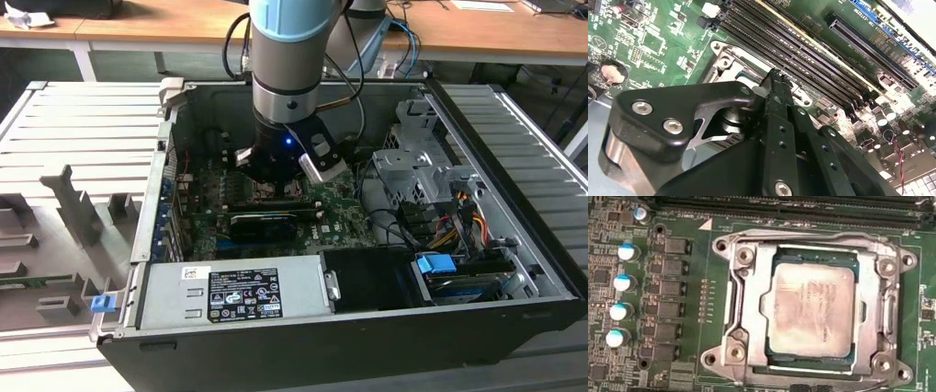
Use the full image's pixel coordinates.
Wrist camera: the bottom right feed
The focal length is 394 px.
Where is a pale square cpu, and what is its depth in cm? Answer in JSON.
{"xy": [809, 308], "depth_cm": 18.6}
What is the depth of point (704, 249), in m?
0.197
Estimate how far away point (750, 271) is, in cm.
19.2
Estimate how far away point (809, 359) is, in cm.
18.8
